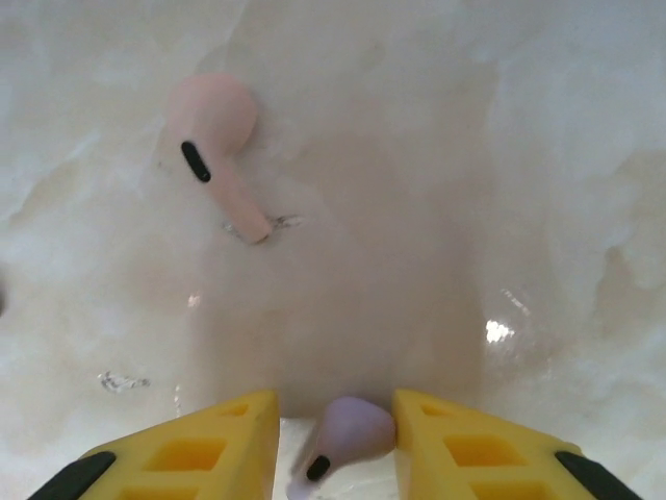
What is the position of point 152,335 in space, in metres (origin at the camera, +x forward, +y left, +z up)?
(0.095, 0.042, -0.019)

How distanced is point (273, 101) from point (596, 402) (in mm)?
94

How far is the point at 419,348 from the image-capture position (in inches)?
3.53

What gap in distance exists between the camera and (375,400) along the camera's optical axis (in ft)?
0.307

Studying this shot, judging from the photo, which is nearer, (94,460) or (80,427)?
(94,460)

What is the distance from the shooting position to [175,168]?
0.283ft

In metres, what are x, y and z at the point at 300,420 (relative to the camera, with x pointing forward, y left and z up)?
(0.096, 0.008, -0.039)

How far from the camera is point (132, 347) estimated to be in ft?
0.315

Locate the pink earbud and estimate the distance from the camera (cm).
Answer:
(218, 141), 7.5 cm

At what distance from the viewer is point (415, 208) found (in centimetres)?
8.3

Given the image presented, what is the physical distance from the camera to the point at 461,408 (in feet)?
0.257

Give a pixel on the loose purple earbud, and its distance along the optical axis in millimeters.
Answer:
(352, 429), 86 millimeters

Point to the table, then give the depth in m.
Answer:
(438, 207), 0.083 m

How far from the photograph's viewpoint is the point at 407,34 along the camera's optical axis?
7.7cm

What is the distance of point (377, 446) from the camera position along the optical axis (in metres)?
0.087

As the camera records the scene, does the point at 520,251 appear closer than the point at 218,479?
No

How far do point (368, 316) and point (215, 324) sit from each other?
0.035m

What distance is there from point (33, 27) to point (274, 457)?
0.337ft

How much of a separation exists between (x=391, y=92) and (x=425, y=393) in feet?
0.212

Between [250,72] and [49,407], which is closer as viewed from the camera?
[250,72]
